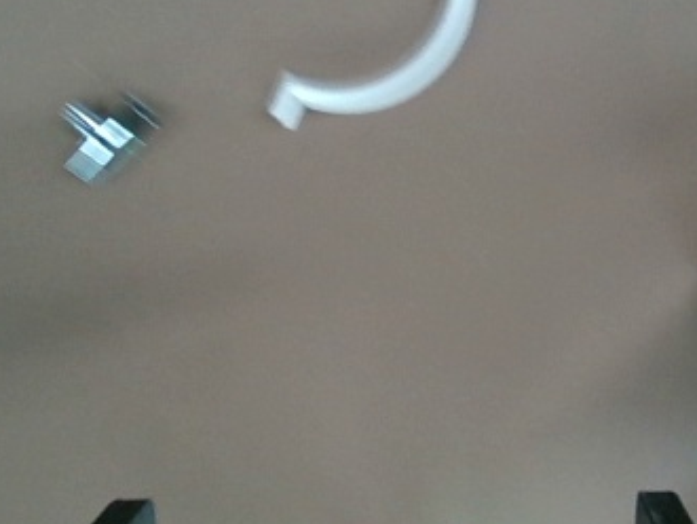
Distance of the point at (524, 487) from the lens? Report lengths in inches.
=> approx. 26.8 inches
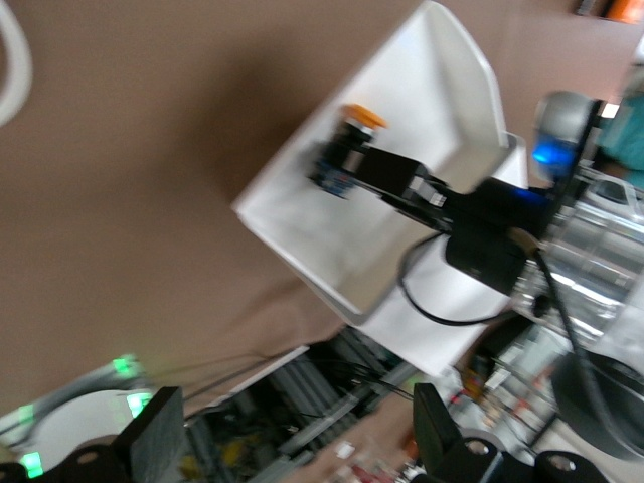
Distance of the point at (92, 243) from the lens? Report lengths in inches.
=> approx. 19.3 inches
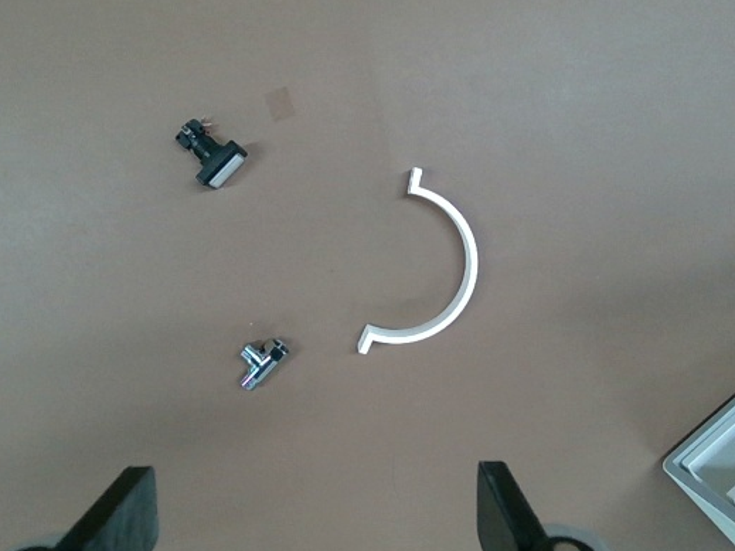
Distance of the point at (241, 92) from the lens? Report lengths in inches.
=> approx. 21.0 inches
